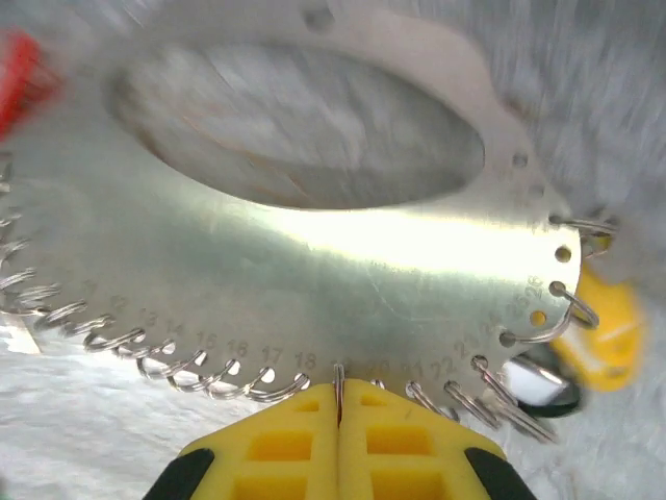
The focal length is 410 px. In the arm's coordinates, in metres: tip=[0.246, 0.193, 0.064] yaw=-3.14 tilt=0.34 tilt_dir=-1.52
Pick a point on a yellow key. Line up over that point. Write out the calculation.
Yellow key: pixel (608, 323)
Where the gripper would land: (339, 374)
Offset right in the picture ≈ 0.094 m
Offset up in the picture ≈ 0.003 m
Picture right, in the arm's axes = (cos(yaw), sin(yaw)) = (cos(-3.14), sin(-3.14)) = (-1.000, -0.002)
Picture up, in the arm's axes = (-sin(yaw), cos(yaw)) = (0.002, -1.000)
Move = offset right · picture right + offset up · picture up = 0.094 · (-1.000, -0.002) + 0.003 · (0.002, -1.000) = (-0.094, -0.003) m
New position = tip + move = (0.246, 0.193) + (-0.094, -0.003) = (0.152, 0.190) m
Distance to move = √((-0.094)² + (-0.003)²) = 0.094 m
Already lined up (within 0.02 m)? 0.094 ≥ 0.02, so no
